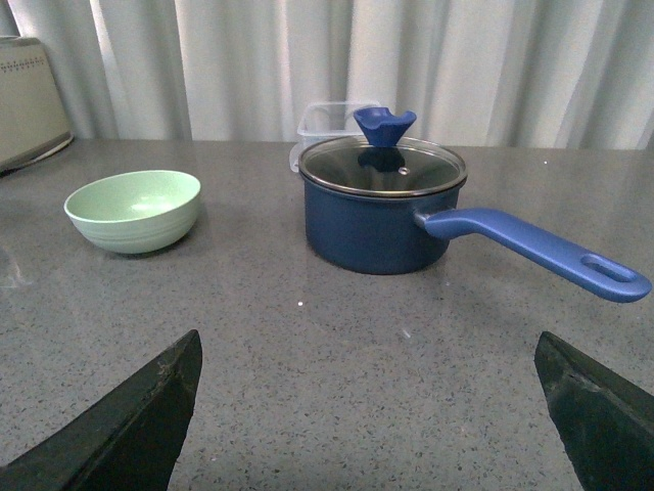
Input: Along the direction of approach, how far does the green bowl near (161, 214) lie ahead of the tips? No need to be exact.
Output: I'd say 27 centimeters.
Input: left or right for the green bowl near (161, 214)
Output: Left.
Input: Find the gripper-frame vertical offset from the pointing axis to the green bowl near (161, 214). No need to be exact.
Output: You'd move 9 centimeters down.
